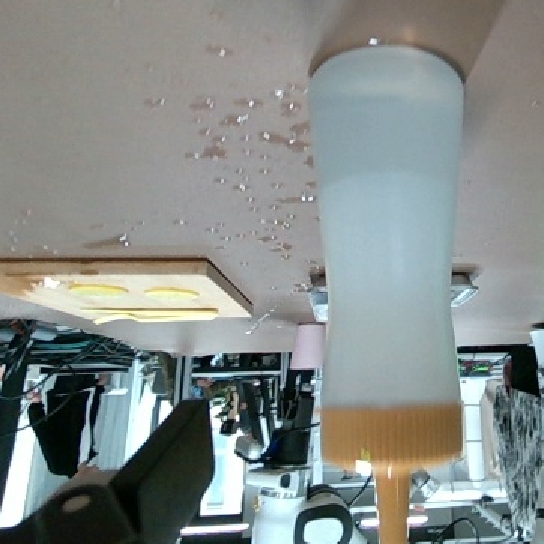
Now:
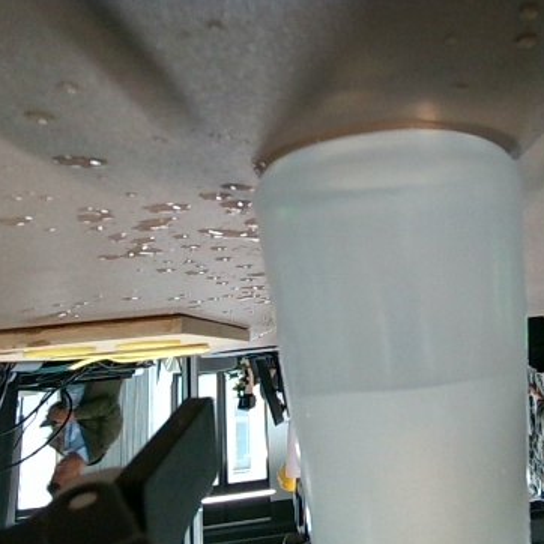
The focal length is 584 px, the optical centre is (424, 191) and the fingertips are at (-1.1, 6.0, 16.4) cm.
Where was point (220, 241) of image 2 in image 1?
[268, 147]
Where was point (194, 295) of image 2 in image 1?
[227, 227]
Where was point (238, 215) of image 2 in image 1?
[287, 119]
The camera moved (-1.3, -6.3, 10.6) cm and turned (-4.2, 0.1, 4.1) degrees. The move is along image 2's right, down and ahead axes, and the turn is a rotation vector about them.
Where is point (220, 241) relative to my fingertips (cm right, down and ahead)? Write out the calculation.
In image 1: (268, 147)
Lens distortion: small
With the camera's turn undone = (268, 147) rotated by (4.2, -0.1, -4.1) degrees = (261, 115)
Disparity in y = 115 - 241 = -126 px
Pixels from centre = 115 - 191 = -76 px
Depth = (focal length * move down - pixels from centre * move ahead) / disparity = (584 * (-6.3) - (-76) * 10.6) / (-126) = (-3679.2 - (-805.6)) / (-126) = -2873.6 / (-126) = 22.8 cm
Right of the camera = (x - centre x) * depth / focal length = (220 - 424) * 22.8 / 584 = -8.0 cm
Down from the camera = (y - centre y) * depth / focal length = (241 - 191) * 22.8 / 584 = 2.0 cm
From the fingertips = (right, down, depth) - fingertips = (-8.0, 2.0, 22.8) - (-1.1, 6.0, 16.4) = (-6.9, -4.0, 6.4) cm
Between the fingers? no
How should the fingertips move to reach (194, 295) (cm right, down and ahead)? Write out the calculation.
In image 1: (227, 227)
Lens distortion: small
With the camera's turn undone = (227, 227) rotated by (4.2, -0.1, -4.1) degrees = (228, 198)
Disparity in y = 198 - 295 = -97 px
Pixels from centre = 198 - 191 = 7 px
Depth = (focal length * move down - pixels from centre * move ahead) / disparity = (584 * (-6.3) - 7 * 10.6) / (-97) = (-3679.2 - 74.2) / (-97) = -3753.4 / (-97) = 38.7 cm
Right of the camera = (x - centre x) * depth / focal length = (194 - 424) * 38.7 / 584 = -15.2 cm
Down from the camera = (y - centre y) * depth / focal length = (295 - 191) * 38.7 / 584 = 6.9 cm
From the fingertips = (right, down, depth) - fingertips = (-15.2, 6.9, 38.7) - (-1.1, 6.0, 16.4) = (-14.1, 0.9, 22.3) cm
Between the fingers? no
